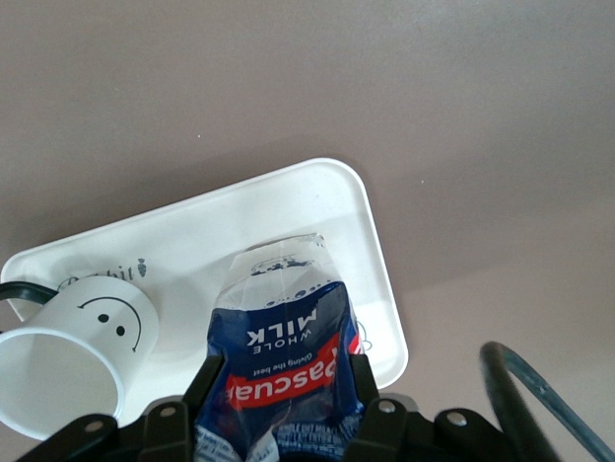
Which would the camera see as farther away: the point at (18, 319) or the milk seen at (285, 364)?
the point at (18, 319)
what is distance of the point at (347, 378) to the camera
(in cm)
12.5 cm
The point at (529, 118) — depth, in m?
0.282 m
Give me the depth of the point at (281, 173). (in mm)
290 mm
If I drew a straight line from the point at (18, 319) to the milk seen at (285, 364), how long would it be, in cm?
30.7 cm
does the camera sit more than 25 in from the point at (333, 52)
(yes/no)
no
